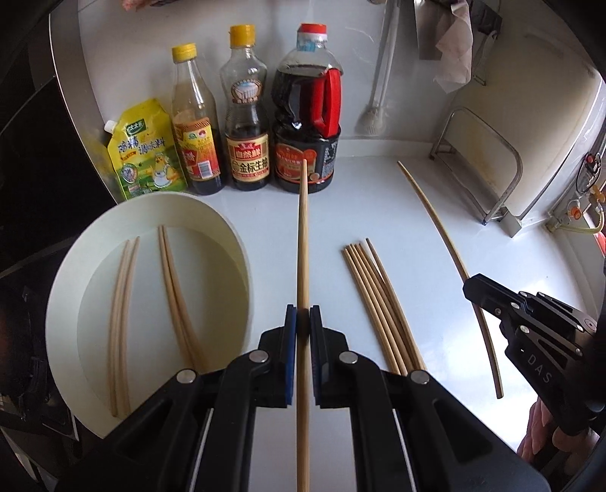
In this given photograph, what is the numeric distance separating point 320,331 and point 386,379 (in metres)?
0.036

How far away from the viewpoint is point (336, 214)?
347mm

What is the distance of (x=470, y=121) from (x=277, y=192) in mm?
421

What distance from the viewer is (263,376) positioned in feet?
0.236

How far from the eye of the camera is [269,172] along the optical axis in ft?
1.185

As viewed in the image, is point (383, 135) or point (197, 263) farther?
point (383, 135)

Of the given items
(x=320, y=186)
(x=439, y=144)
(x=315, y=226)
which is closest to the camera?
(x=315, y=226)

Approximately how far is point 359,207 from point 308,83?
8.09 inches

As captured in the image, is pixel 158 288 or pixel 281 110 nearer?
pixel 158 288

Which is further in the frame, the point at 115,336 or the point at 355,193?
the point at 355,193

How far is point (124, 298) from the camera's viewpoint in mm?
224

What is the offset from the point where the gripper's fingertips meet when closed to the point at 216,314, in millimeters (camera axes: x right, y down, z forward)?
(-92, 31, 100)

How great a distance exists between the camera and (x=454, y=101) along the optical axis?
34.6cm

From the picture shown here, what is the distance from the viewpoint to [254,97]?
240 millimetres

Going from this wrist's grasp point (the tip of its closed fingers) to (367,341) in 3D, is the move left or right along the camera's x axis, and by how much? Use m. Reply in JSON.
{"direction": "right", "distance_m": 0.074}

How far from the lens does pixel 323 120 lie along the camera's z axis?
0.274m

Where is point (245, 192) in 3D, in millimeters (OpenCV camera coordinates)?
(-93, -99, 364)

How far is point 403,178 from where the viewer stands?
41.2cm

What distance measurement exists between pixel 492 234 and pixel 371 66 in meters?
0.395

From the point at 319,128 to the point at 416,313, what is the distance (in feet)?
0.903

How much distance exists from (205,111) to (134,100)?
5.64 inches

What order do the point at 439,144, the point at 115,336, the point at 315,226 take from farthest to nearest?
the point at 439,144 → the point at 315,226 → the point at 115,336

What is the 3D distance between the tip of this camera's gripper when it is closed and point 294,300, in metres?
0.141

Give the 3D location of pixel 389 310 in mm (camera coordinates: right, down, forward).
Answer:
(106, 70, 263)

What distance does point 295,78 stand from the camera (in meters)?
0.218

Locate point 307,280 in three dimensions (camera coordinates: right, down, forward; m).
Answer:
(0.003, 0.016, 0.137)

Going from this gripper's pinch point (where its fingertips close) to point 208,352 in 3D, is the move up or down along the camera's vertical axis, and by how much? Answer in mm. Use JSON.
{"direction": "down", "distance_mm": 66}
